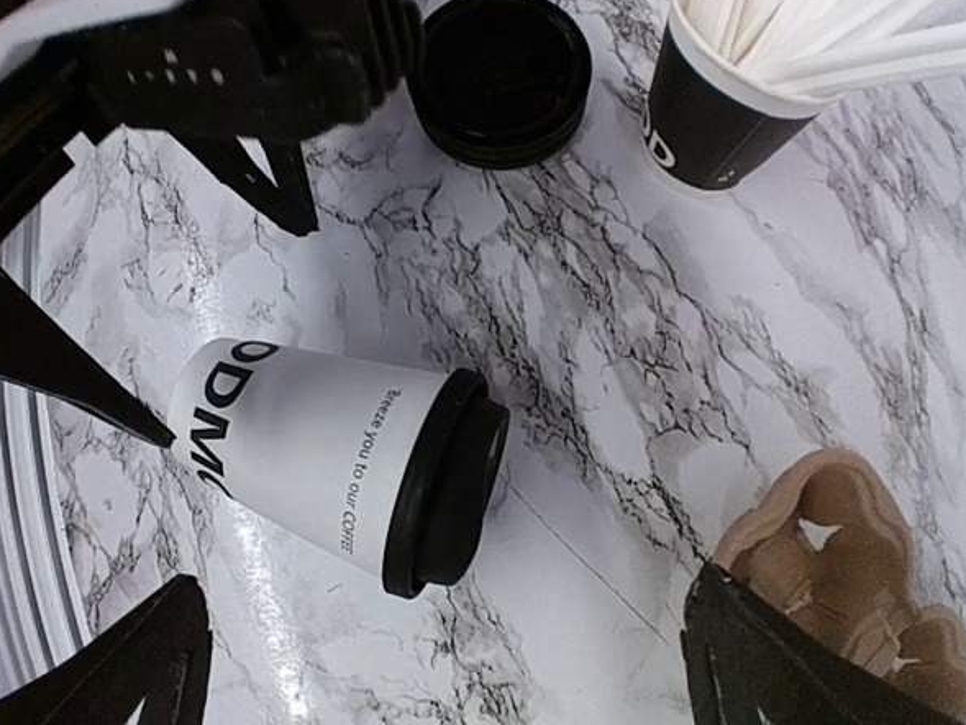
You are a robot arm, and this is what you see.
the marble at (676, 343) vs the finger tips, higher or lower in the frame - higher
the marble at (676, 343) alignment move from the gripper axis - 11.4 cm right, 3.4 cm down
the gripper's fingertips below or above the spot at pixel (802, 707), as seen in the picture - above
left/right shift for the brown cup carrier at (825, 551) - 19.2 cm right
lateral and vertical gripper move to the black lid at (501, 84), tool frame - 2.9 cm right, 8.1 cm up
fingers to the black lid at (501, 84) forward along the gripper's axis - 23.0 cm
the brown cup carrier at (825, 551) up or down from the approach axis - down
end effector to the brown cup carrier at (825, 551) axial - 9.0 cm
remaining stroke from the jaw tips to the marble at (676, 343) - 16.9 cm
